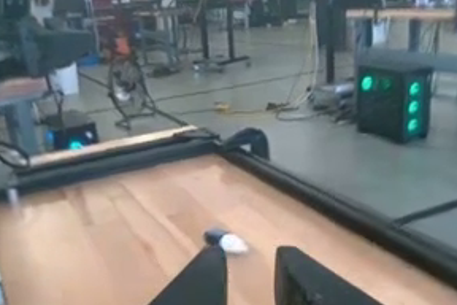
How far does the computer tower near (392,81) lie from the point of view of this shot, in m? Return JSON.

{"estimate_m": 3.326}

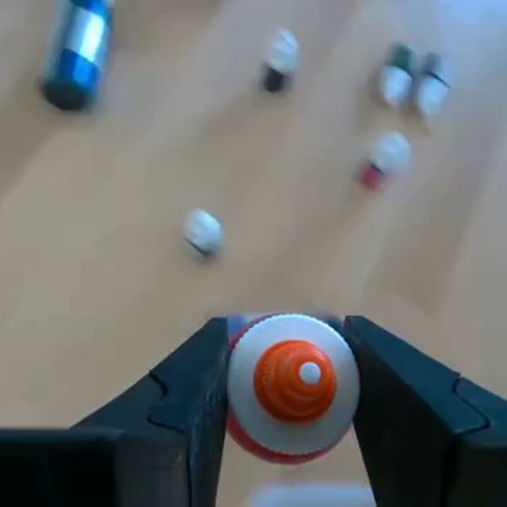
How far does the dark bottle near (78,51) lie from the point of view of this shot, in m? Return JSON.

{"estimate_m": 0.295}

